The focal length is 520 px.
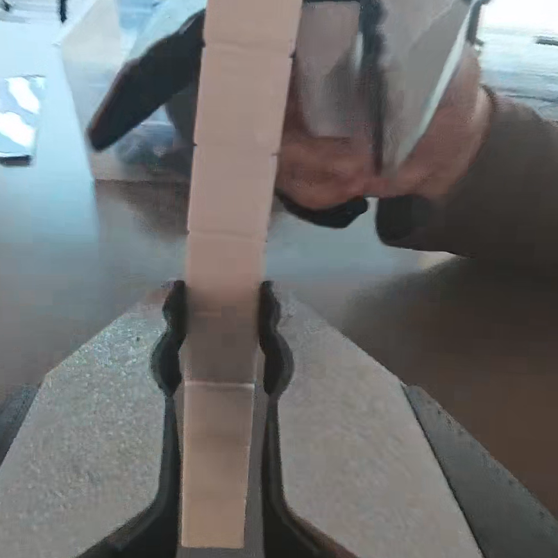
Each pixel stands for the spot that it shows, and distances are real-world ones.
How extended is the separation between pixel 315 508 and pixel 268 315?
0.202ft

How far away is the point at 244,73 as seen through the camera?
11.8cm

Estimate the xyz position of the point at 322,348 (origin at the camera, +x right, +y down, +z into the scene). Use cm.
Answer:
(0.8, 1.5, 10.6)

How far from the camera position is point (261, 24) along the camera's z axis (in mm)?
115

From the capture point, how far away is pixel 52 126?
48.6cm

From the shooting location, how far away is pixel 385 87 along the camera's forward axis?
133 millimetres

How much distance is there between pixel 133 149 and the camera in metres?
0.401

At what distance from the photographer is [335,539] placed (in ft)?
0.217

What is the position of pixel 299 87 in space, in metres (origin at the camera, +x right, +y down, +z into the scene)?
(0.006, -0.074, 0.217)

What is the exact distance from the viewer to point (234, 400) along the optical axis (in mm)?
141

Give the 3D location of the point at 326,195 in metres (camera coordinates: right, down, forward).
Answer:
(0.019, -0.036, 0.246)

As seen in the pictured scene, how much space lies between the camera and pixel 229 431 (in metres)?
0.142

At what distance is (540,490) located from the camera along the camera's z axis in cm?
23.8
